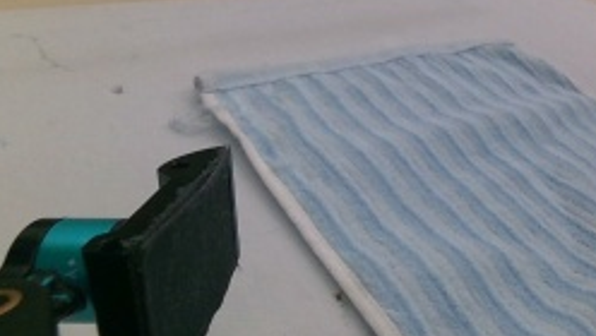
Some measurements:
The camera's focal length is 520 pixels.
> If I'm looking through this camera, how far away is the towel located at (489, 178) in cm? Round it.
Around 27 cm.
> How far apart, point to point, are the towel located at (489, 178) and point (469, 102) in cm? Round it.
Straight line: 8 cm.
> I'd like the distance from the camera to point (496, 267). I need it in cm. Round it.
Point (496, 267) sits about 22 cm away.
> Estimate the distance that separates point (465, 106) and point (496, 267). I need it in cm. Round it.
Somewhere around 13 cm.
> What's the camera depth reading for point (1, 246) in cm? Round it.
The camera is 20 cm from point (1, 246).
> Which one is closer up, point (78, 121) or point (6, 298)?
Point (6, 298), it seems.
> Which of point (469, 102) or point (265, 130) is the shorter distance from the camera?
That would be point (265, 130).
